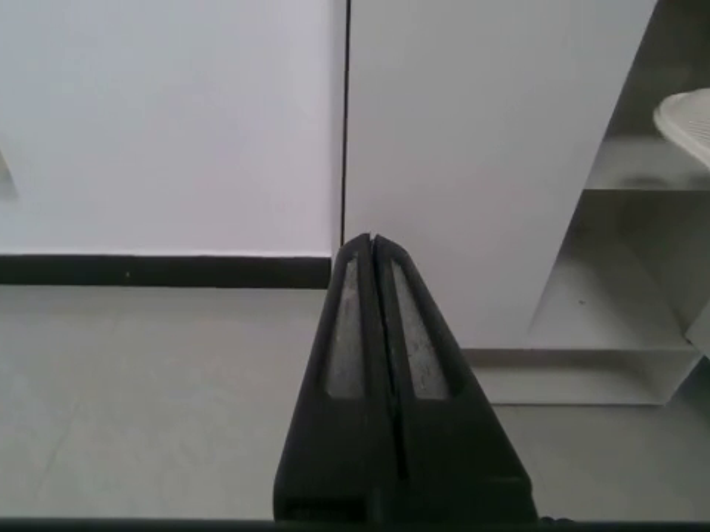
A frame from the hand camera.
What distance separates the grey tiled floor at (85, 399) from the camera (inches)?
23.8
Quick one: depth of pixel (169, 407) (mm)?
604
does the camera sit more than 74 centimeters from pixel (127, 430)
No
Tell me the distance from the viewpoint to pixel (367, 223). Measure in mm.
435
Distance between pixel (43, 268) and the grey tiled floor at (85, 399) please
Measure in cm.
24.2
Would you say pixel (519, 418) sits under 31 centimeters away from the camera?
No
